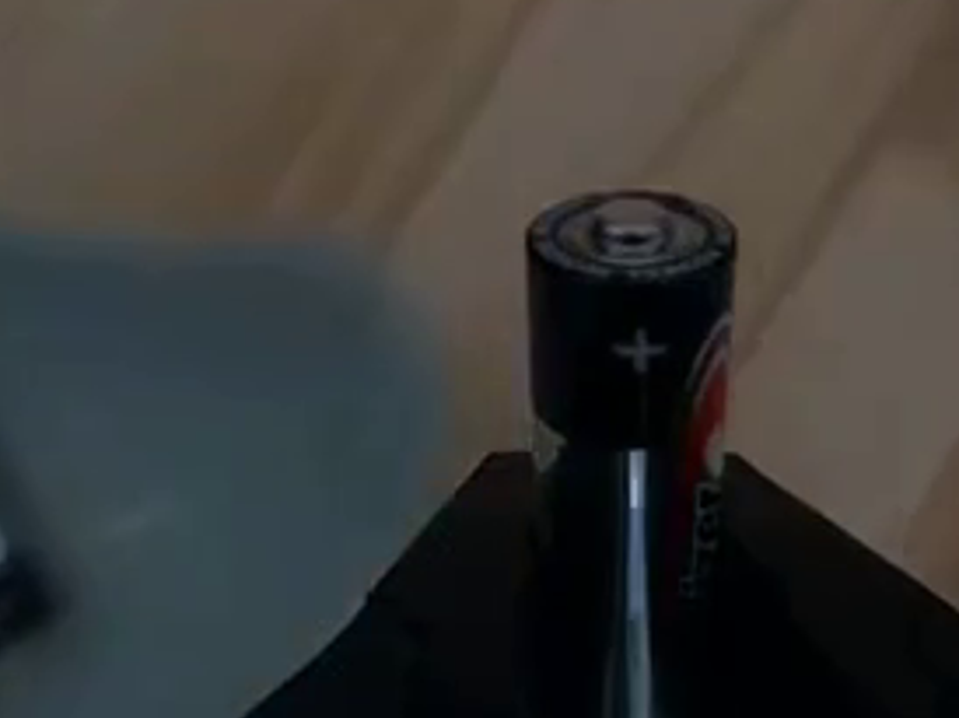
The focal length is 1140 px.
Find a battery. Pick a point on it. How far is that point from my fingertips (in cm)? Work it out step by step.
Where the fingertips would meet: at (623, 506), depth ≈ 11.0 cm
Battery: at (631, 250), depth ≈ 8.0 cm
Forward = object depth - fingertip depth = 8.0 - 11.0 = -3.0 cm
Right of the fingertips ≈ -0.2 cm
Down from the fingertips ≈ -2.3 cm
Total distance = √(forward² + right² + down²) = √((-3.0)² + (-0.2)² + (-2.3)²) = 3.8 cm
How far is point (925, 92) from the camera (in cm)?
22.4
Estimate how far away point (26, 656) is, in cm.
21.4
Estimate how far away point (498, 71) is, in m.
0.224
